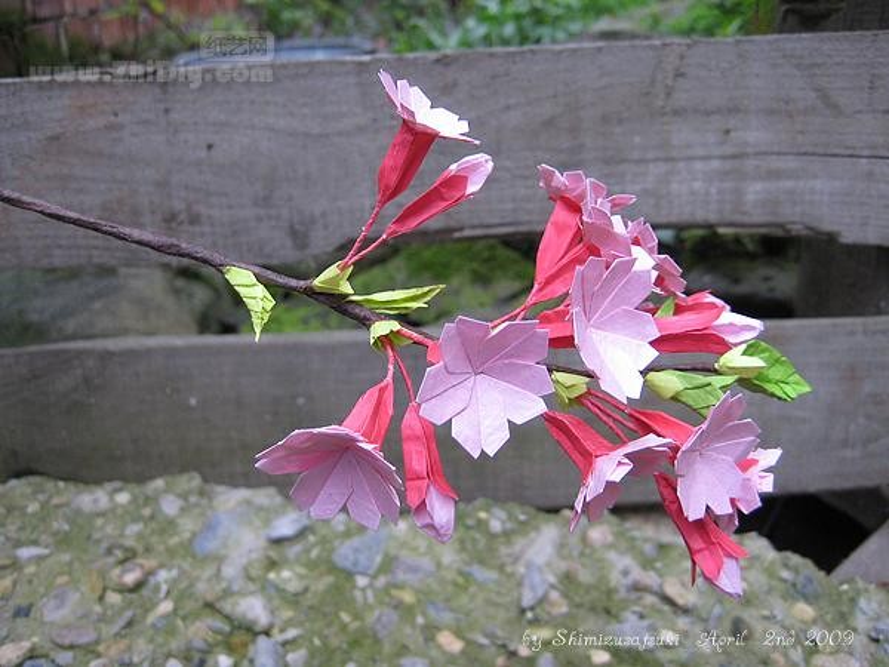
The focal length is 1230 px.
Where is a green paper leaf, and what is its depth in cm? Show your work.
Location: (397, 300)
Opposite edges: (347, 300), (443, 288)
Apparent span = sqrt((443 - 347)^2 + (300 - 288)^2) = 97 px
Physical span: about 3.1 cm
Distance = focal length * physical span / apparent span = 1230 * 3.1 / 97 = 39.3 cm
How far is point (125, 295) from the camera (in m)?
0.88
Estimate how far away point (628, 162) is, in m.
0.68
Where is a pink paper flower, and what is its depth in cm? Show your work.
Location: (343, 463)
Opposite edges: (294, 501), (391, 415)
Apparent span = sqrt((391 - 294)^2 + (501 - 415)^2) = 130 px
Physical span: about 4.1 cm
Distance = focal length * physical span / apparent span = 1230 * 4.1 / 130 = 38.8 cm
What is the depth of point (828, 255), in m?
0.78
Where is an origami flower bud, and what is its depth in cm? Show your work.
Location: (425, 478)
Opposite edges: (409, 405), (440, 541)
Apparent span = sqrt((440 - 409)^2 + (541 - 405)^2) = 139 px
Physical span: about 4.5 cm
Distance = focal length * physical span / apparent span = 1230 * 4.5 / 139 = 39.8 cm
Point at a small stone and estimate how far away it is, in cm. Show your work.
Location: (248, 612)
Opposite edges: (218, 602), (273, 621)
Apparent span = sqrt((273 - 218)^2 + (621 - 602)^2) = 58 px
Physical span: about 3.1 cm
Distance = focal length * physical span / apparent span = 1230 * 3.1 / 58 = 65.7 cm
